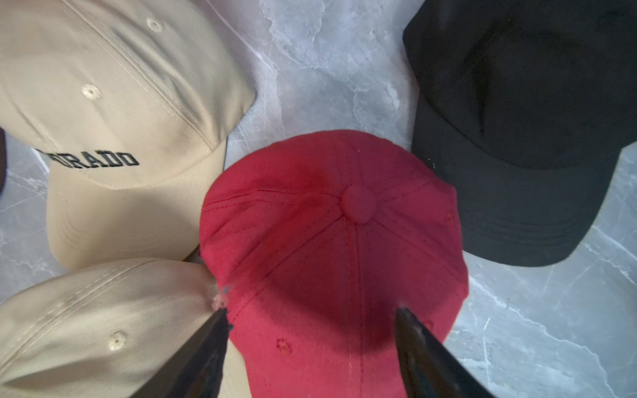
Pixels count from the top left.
The horizontal direction the red cap at (x=330, y=226) must move in the image to reach the beige cap at (x=127, y=93) is left.
In distance from the camera, the beige cap at (x=127, y=93) compared with the red cap at (x=330, y=226) is farther.
Sliding the red cap at (x=330, y=226) over to the beige cap at (x=127, y=93) would move it in the image in this vertical direction: up.
